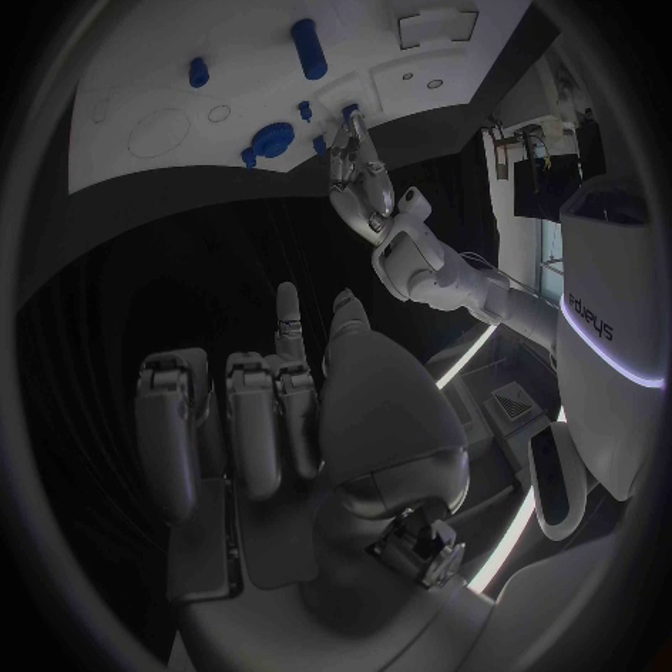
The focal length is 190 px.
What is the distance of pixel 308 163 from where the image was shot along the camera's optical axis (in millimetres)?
359

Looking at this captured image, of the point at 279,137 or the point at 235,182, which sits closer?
the point at 279,137

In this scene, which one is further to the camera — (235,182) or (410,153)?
(410,153)

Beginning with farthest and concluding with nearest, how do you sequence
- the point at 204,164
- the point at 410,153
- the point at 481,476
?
1. the point at 481,476
2. the point at 410,153
3. the point at 204,164

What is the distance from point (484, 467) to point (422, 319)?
1932 millimetres

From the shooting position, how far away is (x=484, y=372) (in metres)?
2.22

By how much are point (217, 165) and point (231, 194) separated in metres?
0.14

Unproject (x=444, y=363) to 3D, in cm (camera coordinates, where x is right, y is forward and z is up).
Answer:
(165.5, 263.7, -33.8)

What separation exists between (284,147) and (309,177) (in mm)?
274

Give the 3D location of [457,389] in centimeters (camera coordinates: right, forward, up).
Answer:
(165.3, 226.6, -58.0)

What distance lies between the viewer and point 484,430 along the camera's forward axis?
1847 mm

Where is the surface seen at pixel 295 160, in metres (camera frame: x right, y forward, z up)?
(-0.080, 0.318, 0.283)

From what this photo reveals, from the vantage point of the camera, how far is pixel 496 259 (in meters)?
1.23

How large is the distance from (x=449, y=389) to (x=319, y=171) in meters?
2.58

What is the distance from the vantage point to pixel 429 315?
1.26 meters

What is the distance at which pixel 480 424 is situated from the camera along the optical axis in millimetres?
1914

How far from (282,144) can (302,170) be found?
208 mm

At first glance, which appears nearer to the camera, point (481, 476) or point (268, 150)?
point (268, 150)

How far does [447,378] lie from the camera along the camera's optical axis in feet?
6.30

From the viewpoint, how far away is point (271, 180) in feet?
1.22

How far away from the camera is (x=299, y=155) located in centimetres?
30.5

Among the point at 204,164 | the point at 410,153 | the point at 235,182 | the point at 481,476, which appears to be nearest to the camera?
the point at 204,164

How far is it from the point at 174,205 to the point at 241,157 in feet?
0.48
